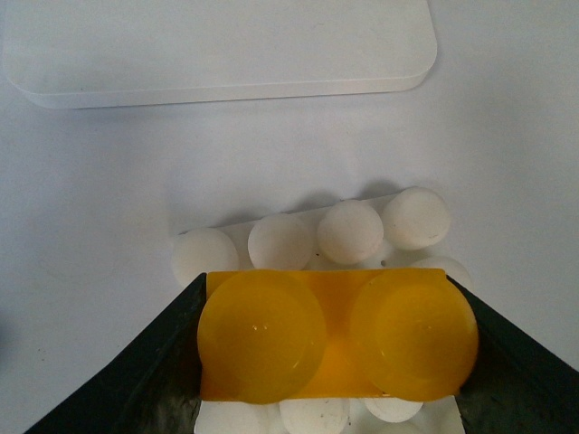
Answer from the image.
> Would the spot at pixel (65,142) be farther from the viewpoint than the spot at pixel (46,350)? Answer yes or no.
yes
> Please report the distance between the lens and the spot at pixel (371,313). Answer in a sentence.
As far as I can tell, the spot at pixel (371,313) is 8 cm from the camera.
> How far would I have to move to get from the spot at pixel (187,372) to the spot at pixel (65,142) in a straight line? Answer in a sentence.
Measured point to point, the spot at pixel (187,372) and the spot at pixel (65,142) are 14 cm apart.
> Where along the depth axis is the spot at pixel (313,279), counting from the camera? Use a full sentence.
The distance between the camera and the spot at pixel (313,279) comes out to 9 cm.
> the depth at the spot at pixel (61,267)? Answer in a sentence.
The camera sees the spot at pixel (61,267) at a depth of 15 cm.
> How far does the spot at pixel (51,379) sit from the spot at pixel (46,350)? Answer in a sentence.
A string stretched from the spot at pixel (46,350) to the spot at pixel (51,379) would measure 1 cm.
